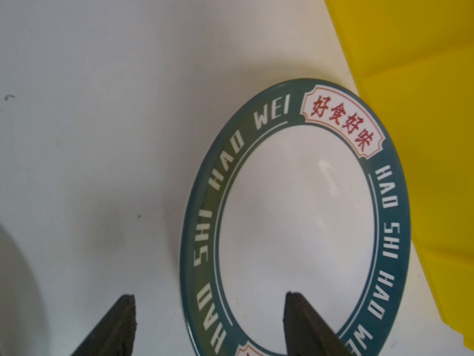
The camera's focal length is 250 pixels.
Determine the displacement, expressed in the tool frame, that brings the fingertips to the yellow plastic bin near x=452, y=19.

right: 4.9 in, up: 3.6 in, forward: 3.3 in

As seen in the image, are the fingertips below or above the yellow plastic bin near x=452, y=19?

below

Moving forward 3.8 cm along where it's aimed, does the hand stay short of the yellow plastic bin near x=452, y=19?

yes

